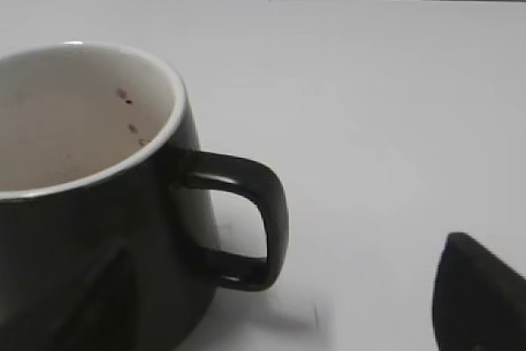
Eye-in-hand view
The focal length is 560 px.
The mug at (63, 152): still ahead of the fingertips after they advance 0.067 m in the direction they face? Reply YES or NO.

YES

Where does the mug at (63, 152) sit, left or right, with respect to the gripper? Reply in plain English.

Measured against the claw, the mug at (63, 152) lies left.

